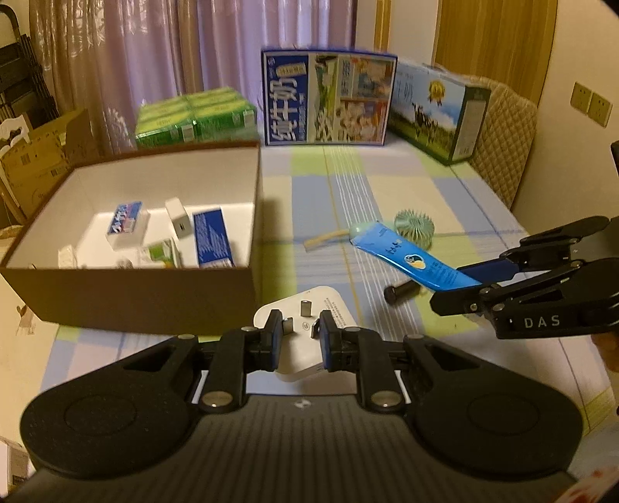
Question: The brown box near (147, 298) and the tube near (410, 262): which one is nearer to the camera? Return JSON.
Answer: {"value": "tube"}

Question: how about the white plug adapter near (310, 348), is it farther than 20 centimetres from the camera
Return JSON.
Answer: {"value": false}

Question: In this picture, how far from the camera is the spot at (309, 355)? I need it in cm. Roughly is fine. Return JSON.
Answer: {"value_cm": 16}

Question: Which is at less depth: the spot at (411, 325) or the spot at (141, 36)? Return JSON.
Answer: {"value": "spot at (411, 325)"}

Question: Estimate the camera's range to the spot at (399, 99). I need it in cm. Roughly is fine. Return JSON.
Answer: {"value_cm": 64}

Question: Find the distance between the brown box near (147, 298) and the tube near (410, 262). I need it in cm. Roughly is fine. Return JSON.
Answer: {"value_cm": 24}

